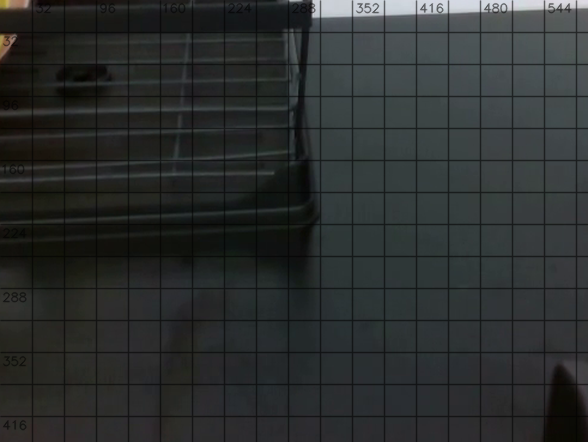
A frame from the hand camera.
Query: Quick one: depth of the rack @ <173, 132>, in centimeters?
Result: 48.6
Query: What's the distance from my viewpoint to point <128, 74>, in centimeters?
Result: 54.8
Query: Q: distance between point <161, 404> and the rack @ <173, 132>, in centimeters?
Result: 20.5
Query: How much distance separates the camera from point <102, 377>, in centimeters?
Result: 35.3
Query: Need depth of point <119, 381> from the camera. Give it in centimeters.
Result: 35.1
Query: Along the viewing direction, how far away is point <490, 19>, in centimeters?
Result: 65.6
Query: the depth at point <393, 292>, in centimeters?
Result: 40.0
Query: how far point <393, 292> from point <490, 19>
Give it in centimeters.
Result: 36.0
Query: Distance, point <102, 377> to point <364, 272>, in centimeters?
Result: 15.1
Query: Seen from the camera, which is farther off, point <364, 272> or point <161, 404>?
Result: point <364, 272>
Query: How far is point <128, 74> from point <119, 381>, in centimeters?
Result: 27.4
